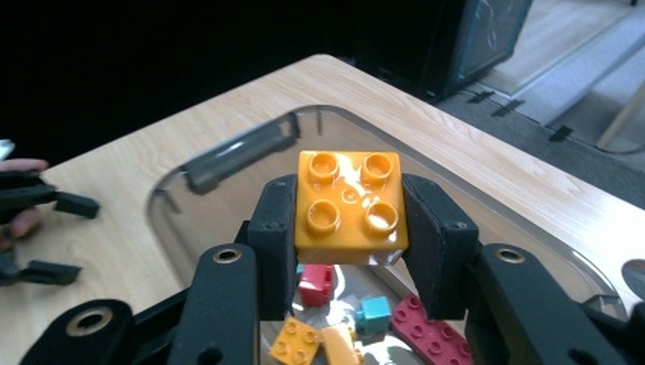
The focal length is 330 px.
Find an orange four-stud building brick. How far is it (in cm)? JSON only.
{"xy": [350, 206], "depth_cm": 9.6}
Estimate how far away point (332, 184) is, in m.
0.100
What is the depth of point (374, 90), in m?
0.522
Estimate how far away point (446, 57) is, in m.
1.367
